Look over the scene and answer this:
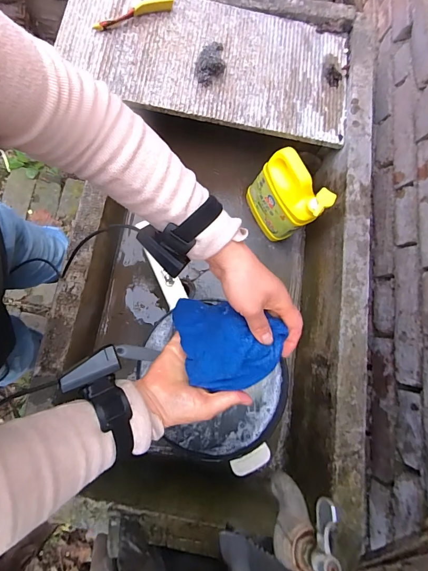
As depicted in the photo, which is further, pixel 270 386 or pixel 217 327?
pixel 270 386

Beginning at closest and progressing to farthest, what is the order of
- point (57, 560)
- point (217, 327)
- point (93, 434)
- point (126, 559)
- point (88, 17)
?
1. point (93, 434)
2. point (217, 327)
3. point (126, 559)
4. point (88, 17)
5. point (57, 560)

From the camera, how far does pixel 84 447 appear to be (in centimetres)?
34.4

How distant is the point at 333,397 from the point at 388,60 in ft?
2.507

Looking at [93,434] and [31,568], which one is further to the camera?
[31,568]

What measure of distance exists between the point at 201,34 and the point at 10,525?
2.602ft

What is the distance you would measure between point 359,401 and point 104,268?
50.5 cm

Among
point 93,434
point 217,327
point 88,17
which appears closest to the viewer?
point 93,434

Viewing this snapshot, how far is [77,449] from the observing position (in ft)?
1.115

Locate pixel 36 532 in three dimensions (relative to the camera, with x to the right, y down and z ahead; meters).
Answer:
(-0.411, 0.546, 0.828)

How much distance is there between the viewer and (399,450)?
0.662m

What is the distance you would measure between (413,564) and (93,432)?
471mm

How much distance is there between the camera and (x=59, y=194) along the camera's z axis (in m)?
1.280

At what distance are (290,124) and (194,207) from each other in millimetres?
435

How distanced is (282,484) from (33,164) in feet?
4.590

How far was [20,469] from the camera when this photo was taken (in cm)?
30.3

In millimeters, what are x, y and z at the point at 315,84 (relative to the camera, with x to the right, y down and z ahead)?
(209, -425, 669)

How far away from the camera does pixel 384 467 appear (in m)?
0.692

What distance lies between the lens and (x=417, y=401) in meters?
0.634

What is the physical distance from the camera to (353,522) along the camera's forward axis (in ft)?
1.903

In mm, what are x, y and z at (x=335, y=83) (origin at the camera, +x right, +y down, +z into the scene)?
(253, -431, 679)

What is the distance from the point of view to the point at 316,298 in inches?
28.61

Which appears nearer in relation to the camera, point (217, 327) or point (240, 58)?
point (217, 327)
